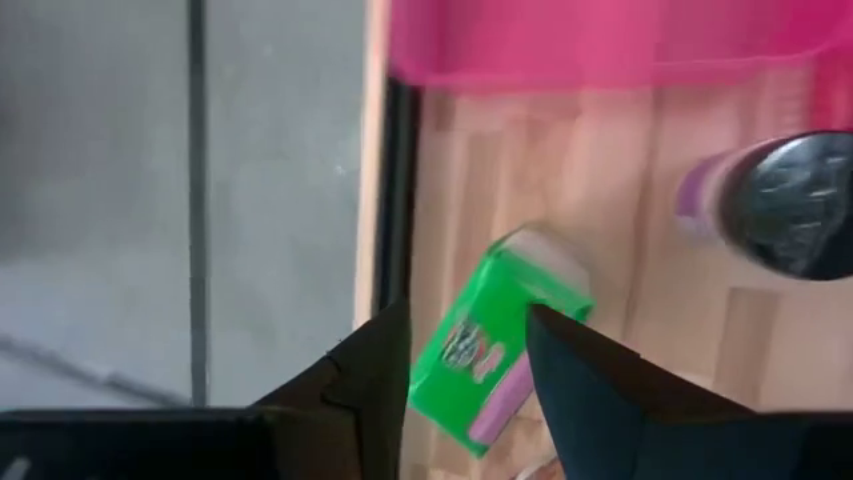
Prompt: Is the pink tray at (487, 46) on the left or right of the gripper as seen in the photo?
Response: Right

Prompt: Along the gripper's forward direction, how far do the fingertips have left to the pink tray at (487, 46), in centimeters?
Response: 18.5 centimeters

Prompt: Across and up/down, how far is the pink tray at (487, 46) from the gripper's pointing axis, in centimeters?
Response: 2.3 centimeters to the right, 7.9 centimeters up

